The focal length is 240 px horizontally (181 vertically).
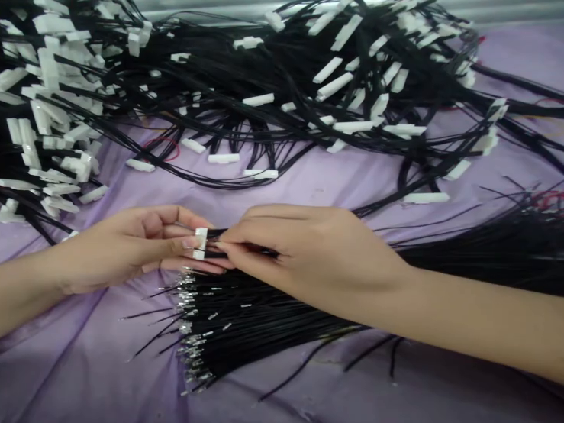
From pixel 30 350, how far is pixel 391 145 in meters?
0.401

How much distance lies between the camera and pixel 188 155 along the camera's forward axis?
0.837ft

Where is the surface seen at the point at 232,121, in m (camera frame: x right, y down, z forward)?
(-0.058, -0.140, 0.299)

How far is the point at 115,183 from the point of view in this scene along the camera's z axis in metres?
0.203

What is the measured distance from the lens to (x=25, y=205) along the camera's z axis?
0.535 ft

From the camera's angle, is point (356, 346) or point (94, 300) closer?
point (94, 300)

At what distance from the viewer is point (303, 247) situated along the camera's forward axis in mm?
128

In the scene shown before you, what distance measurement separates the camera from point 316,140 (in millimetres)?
301

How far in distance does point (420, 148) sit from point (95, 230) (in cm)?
32.9

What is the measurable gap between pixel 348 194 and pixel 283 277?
0.151 meters

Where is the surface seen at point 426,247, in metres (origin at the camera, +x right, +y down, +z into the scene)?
(0.105, 0.040, 0.247)

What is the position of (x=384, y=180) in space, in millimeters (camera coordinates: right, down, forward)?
(88, -37, 292)

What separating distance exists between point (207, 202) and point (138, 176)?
87mm

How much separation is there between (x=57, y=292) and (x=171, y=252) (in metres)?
0.085

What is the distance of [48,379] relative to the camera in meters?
0.104

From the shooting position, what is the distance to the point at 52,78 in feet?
0.455

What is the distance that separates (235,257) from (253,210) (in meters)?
0.043

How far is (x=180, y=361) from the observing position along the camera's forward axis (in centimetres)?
13.8

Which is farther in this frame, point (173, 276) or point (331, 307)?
point (173, 276)

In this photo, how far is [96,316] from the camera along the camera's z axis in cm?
13.7
